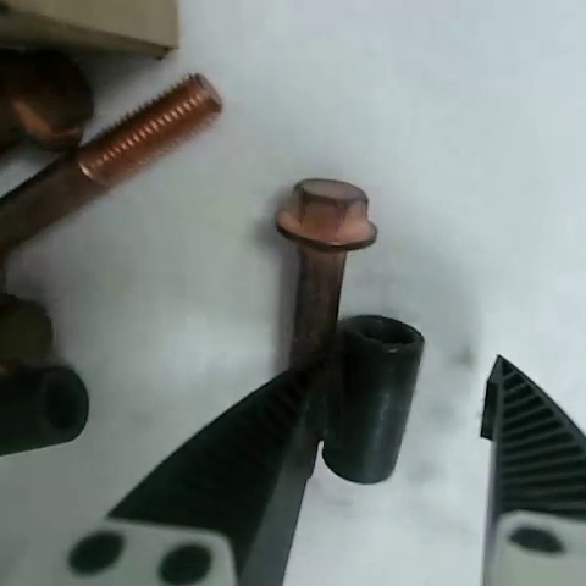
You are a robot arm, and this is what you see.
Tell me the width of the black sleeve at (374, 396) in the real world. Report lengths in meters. roughly 0.019m
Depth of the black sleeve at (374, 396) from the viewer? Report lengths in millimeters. Somewhere near 125mm.
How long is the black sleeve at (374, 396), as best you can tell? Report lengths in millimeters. Probably 42mm.
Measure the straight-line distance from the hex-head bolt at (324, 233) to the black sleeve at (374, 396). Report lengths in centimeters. The distance is about 3.8cm.
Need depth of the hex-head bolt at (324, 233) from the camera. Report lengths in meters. Approximately 0.121m.
